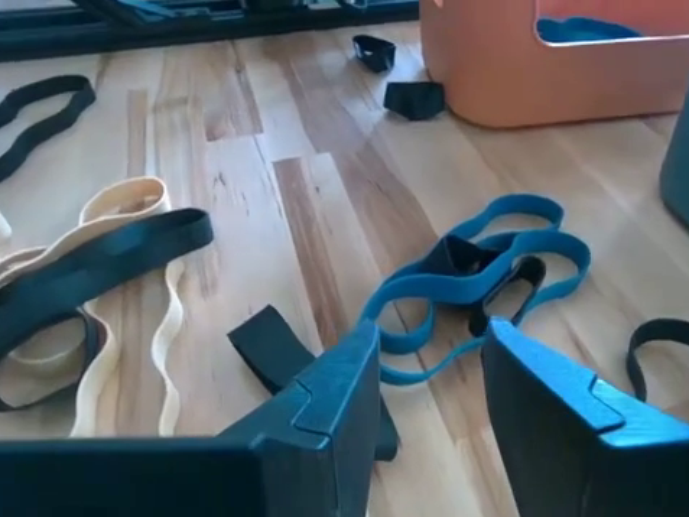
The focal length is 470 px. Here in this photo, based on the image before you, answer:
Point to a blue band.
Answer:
[478, 280]

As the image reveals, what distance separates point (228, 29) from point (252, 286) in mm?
338

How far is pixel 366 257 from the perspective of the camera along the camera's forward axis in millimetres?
283

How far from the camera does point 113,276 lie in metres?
0.253

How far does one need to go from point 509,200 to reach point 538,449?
0.823 feet

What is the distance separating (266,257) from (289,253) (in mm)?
14

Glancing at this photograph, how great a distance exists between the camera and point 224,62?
45.9 centimetres

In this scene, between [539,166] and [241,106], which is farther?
[241,106]

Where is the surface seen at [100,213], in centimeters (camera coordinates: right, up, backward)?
(-15.0, 2.8, -30.6)

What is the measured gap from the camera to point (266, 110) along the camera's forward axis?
399mm

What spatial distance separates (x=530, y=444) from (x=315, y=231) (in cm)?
23.6

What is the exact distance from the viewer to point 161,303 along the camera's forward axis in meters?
0.266

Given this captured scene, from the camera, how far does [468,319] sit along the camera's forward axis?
24.8 cm

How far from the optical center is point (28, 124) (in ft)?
1.282

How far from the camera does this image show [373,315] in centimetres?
24.1

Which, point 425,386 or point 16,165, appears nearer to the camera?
point 425,386

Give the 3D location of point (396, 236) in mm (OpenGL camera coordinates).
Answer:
(33, 14, -294)
